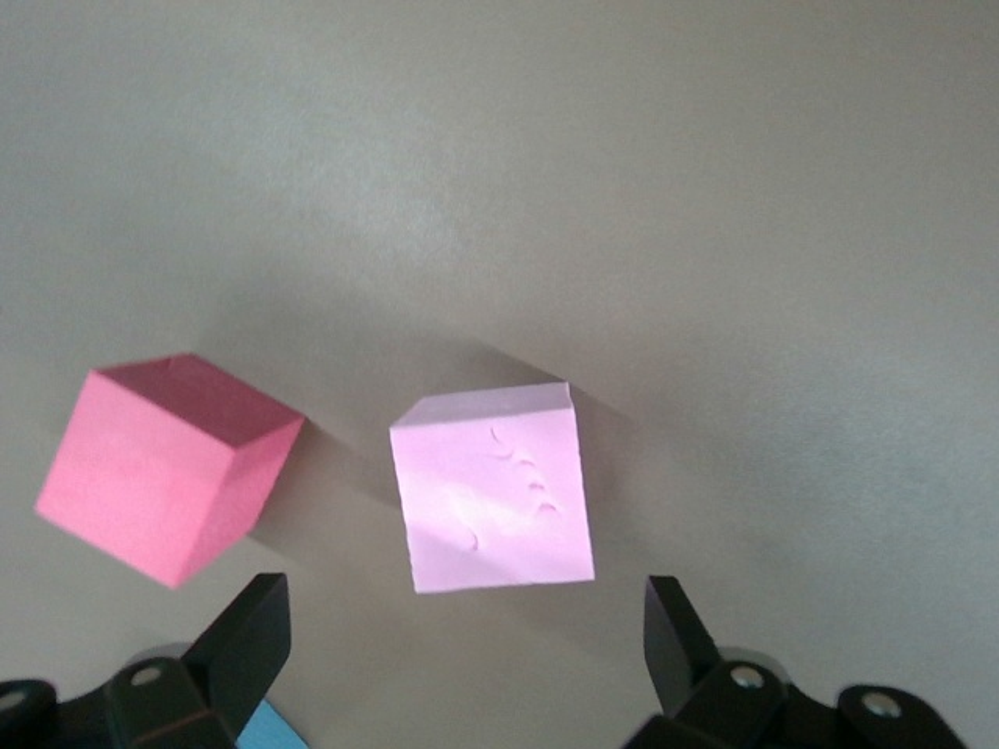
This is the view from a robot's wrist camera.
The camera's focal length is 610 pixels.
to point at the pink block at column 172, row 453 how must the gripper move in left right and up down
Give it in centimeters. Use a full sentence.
In the wrist camera view, aligning the jaws with the pink block at column 172, row 453 takes a move of 10.7 cm left and 3.3 cm up.
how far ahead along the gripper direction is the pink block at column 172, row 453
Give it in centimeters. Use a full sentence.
Counting only the direction the gripper points, the pink block at column 172, row 453 is ahead of the jaw tips by 5.0 cm.
